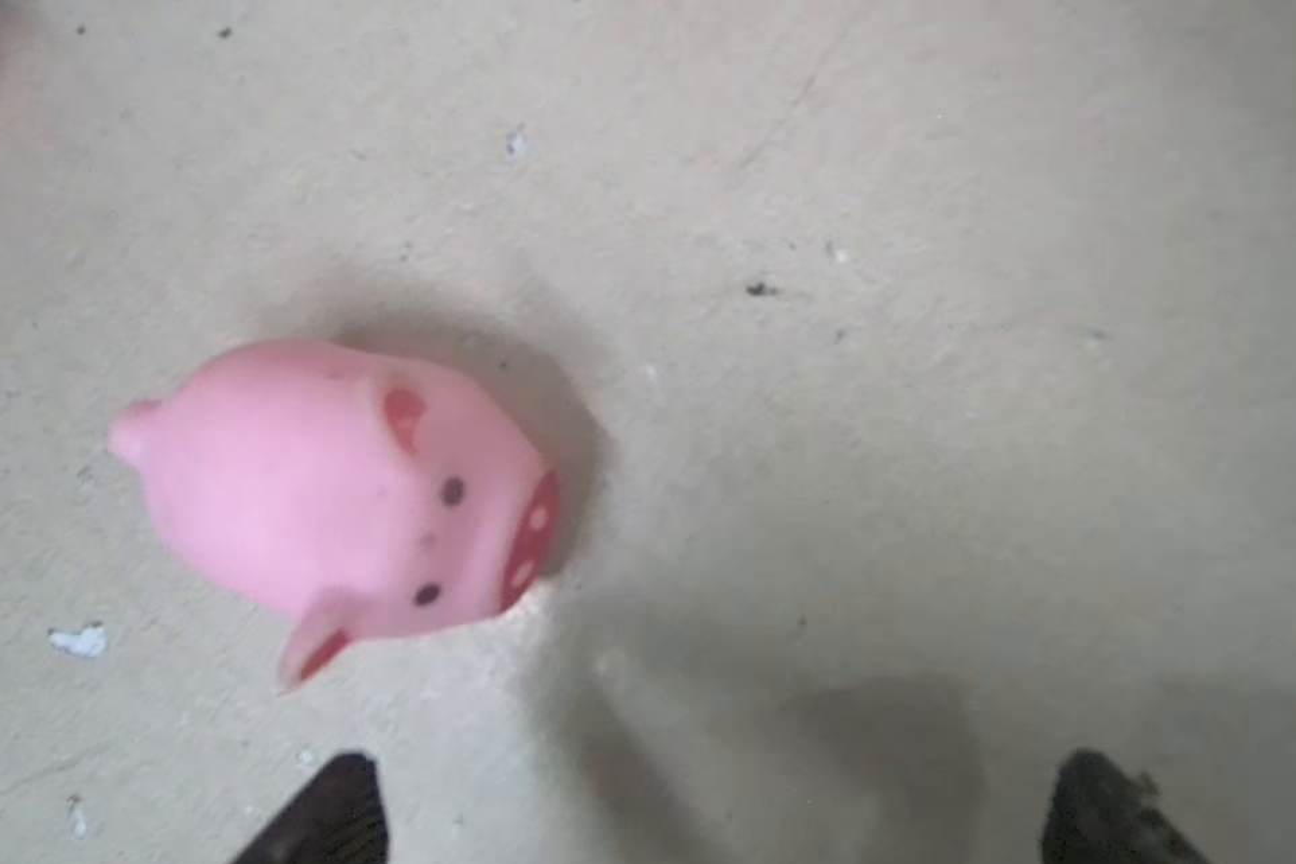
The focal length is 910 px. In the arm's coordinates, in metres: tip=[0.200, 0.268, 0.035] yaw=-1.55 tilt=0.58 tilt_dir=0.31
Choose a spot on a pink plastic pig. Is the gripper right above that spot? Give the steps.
Pink plastic pig: pixel (342, 477)
Spot straight below the gripper: (739, 739)
Error right in the picture ≈ -0.039 m
Error up in the picture ≈ 0.033 m
Picture right, in the arm's axes = (cos(yaw), sin(yaw)) = (cos(-1.55), sin(-1.55)) = (0.021, -1.000)
Picture up, in the arm's axes = (-sin(yaw), cos(yaw)) = (1.000, 0.021)
Move = error right · picture right + error up · picture up = -0.039 · (0.021, -1.000) + 0.033 · (1.000, 0.021) = (0.032, 0.040) m
New position = tip + move = (0.200, 0.268) + (0.032, 0.040) = (0.232, 0.308) m
Length of the move = √(0.032² + 0.040²) = 0.051 m
Lined up (within 0.02 m)? 0.051 ≥ 0.02, so no
